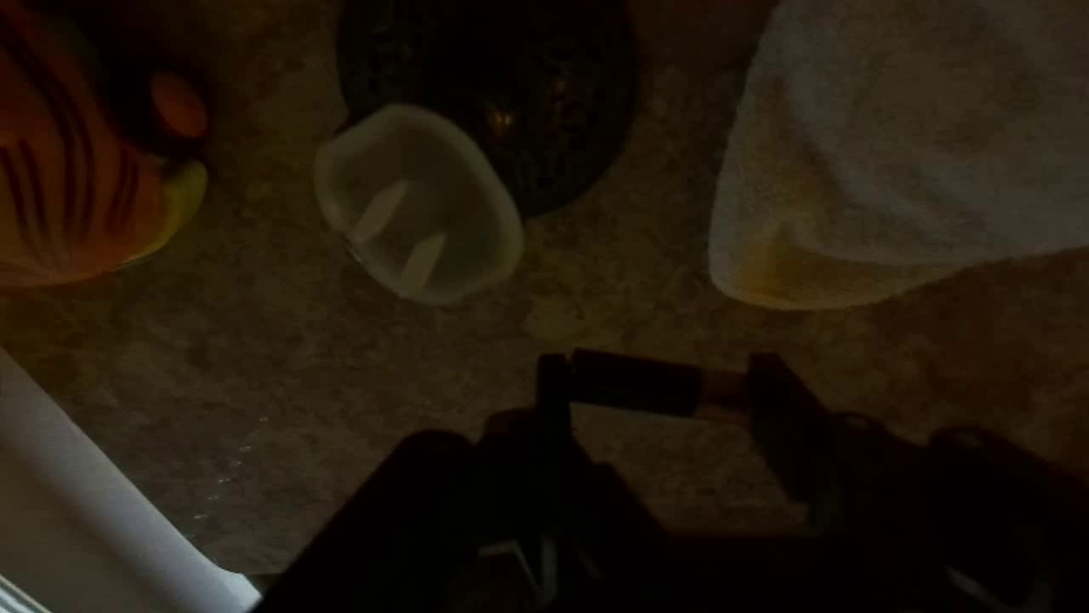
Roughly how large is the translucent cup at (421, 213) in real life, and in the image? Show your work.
Real size ≈ 4.0 cm
Opposite edges: (362, 120), (473, 293)
Size in pixels = √((473 − 362)² + (293 − 120)²) = 206 px
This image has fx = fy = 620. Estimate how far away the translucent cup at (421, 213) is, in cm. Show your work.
Depth = focal length × real size / size in pixels = 620 × 4.0 / 206 = 12.0 cm
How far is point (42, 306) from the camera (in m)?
0.264
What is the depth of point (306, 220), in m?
0.230
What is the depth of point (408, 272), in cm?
12.9
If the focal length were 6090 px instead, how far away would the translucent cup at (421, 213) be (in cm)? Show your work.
Depth = focal length × real size / size in pixels = 6090 × 4.0 / 206 = 118.3 cm
